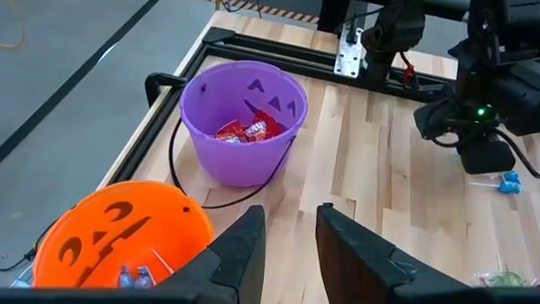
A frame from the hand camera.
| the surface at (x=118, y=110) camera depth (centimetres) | 176 |
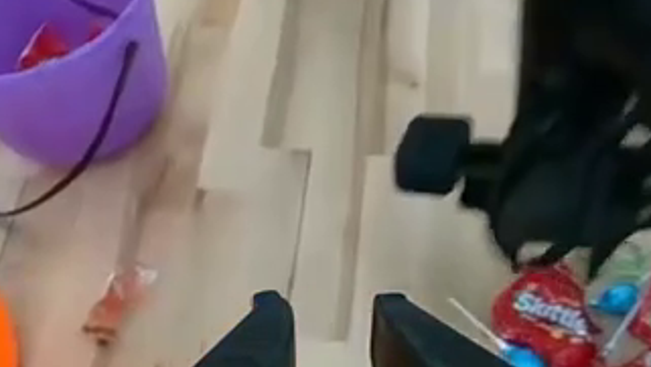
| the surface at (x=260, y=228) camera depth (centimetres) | 50 |
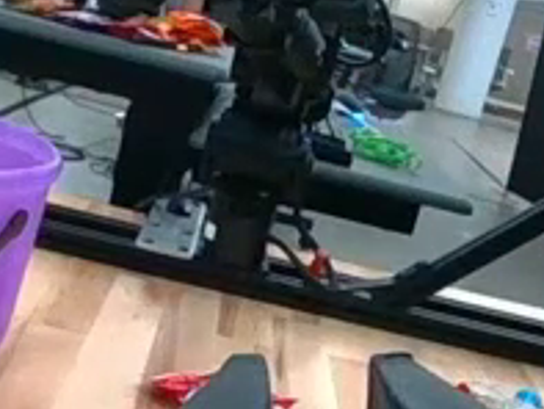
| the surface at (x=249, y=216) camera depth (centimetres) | 76 |
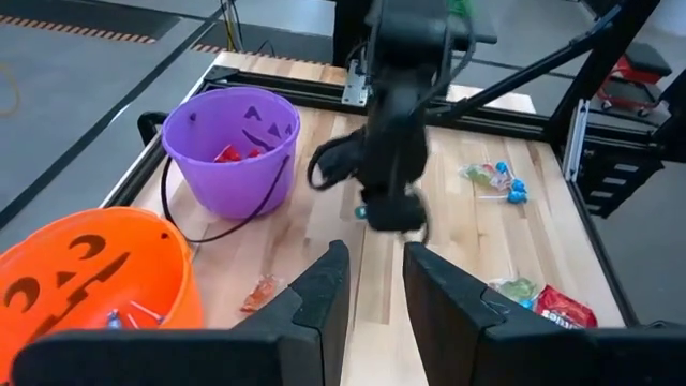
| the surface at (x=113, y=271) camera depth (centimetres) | 41 |
